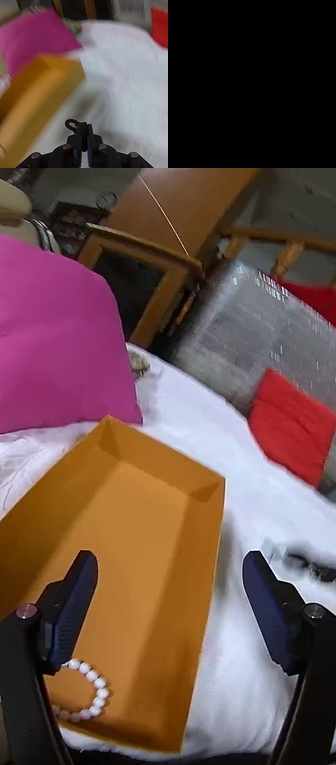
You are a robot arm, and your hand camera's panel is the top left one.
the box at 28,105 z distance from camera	25.0 cm.
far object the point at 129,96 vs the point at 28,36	The point at 28,36.
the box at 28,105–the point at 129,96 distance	26.5 cm.
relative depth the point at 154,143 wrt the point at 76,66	-9.5 cm.
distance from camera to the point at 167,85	21.3 cm.
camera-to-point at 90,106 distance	21.0 cm.
